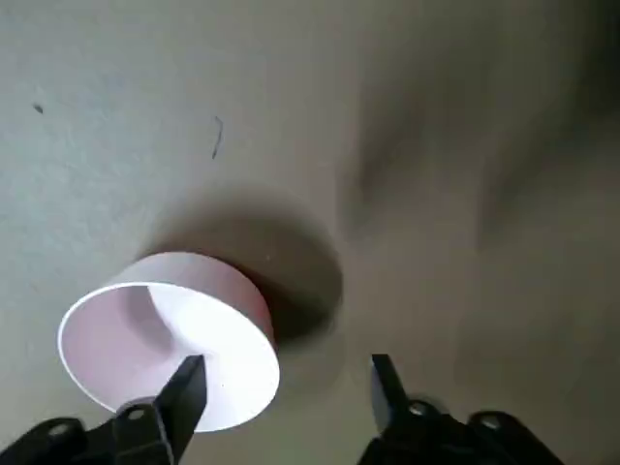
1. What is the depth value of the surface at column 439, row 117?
It's roughly 17.5 centimeters from the lens.
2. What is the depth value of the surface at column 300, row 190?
It's roughly 19.6 centimeters from the lens.
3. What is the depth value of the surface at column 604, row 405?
It's roughly 27.8 centimeters from the lens.
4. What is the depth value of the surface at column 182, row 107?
It's roughly 17.5 centimeters from the lens.
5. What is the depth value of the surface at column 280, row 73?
It's roughly 16.6 centimeters from the lens.
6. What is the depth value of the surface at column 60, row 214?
It's roughly 20.8 centimeters from the lens.
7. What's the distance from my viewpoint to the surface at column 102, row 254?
22.2 centimeters, roughly.
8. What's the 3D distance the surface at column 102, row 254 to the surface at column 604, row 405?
roughly 36.6 centimeters
